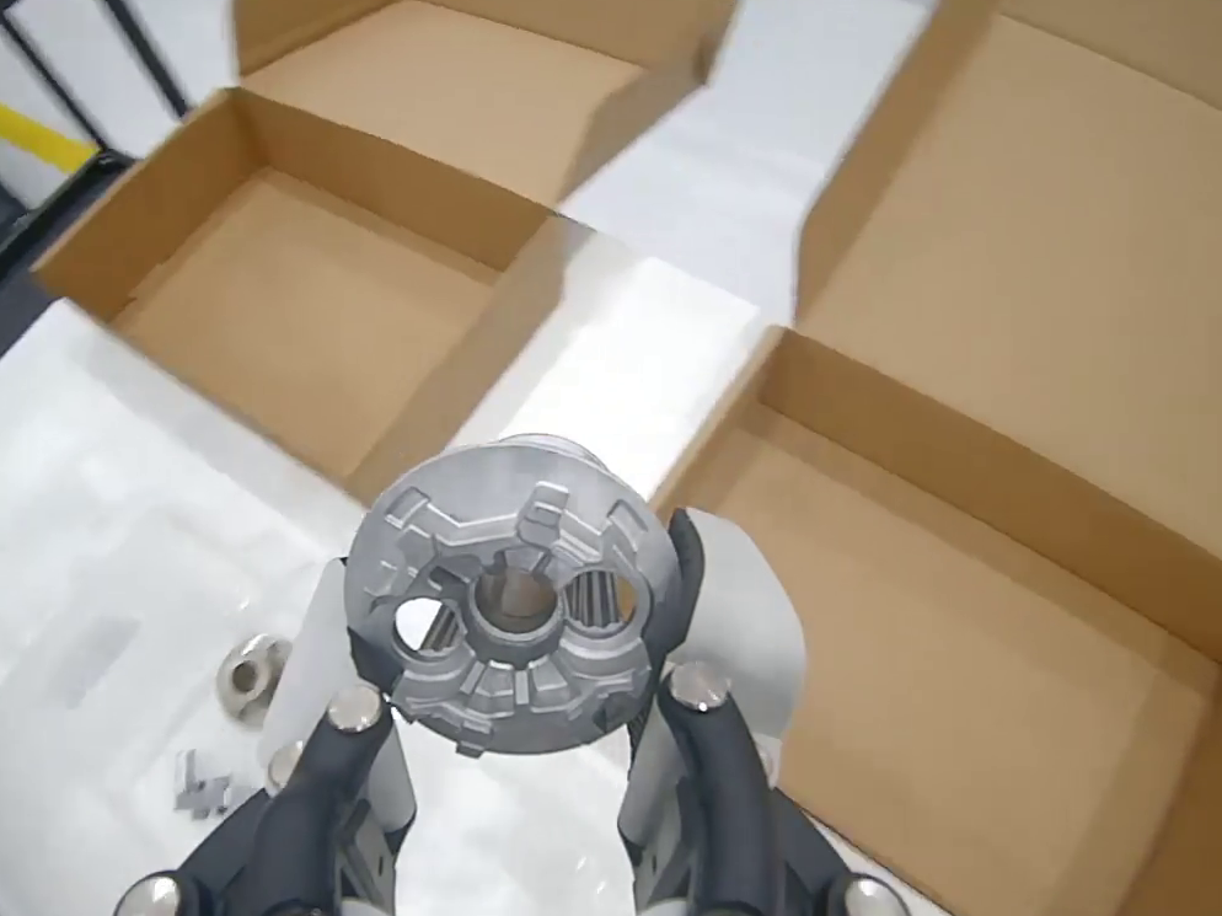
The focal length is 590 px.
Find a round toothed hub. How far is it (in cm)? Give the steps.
Location: (512, 574)
Edge pixels: (438, 456), (597, 735)
Apparent size = sqrt((597 - 438)**2 + (735 - 456)**2) = 321 px
True size ~ 6.0 cm
Distance from the camera = focal length * true size / apparent size = 590 * 6.0 / 321 = 11.0 cm
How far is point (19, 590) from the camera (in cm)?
40.1
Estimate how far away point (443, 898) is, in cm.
31.7
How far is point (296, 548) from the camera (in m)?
0.39
